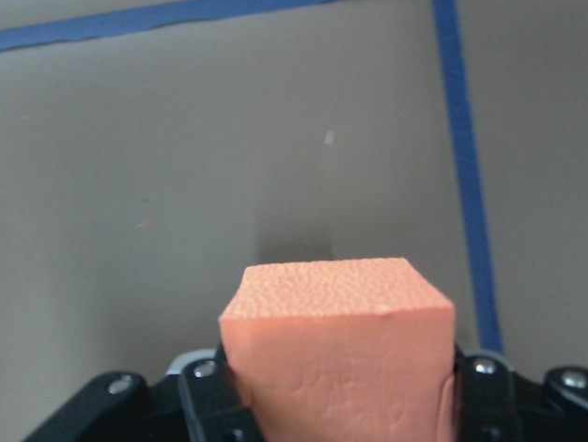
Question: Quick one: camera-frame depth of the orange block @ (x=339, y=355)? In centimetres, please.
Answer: The camera is 11.2 cm from the orange block @ (x=339, y=355).

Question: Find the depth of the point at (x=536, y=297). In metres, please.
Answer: About 0.188 m from the camera.

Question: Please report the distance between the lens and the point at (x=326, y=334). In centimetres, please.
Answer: Roughly 11.1 cm from the viewpoint.

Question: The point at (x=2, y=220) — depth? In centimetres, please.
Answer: Roughly 19.4 cm from the viewpoint.

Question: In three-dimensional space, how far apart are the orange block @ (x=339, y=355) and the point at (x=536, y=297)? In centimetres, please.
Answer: Around 12.1 cm.

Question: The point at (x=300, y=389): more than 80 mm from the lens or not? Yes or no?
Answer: yes

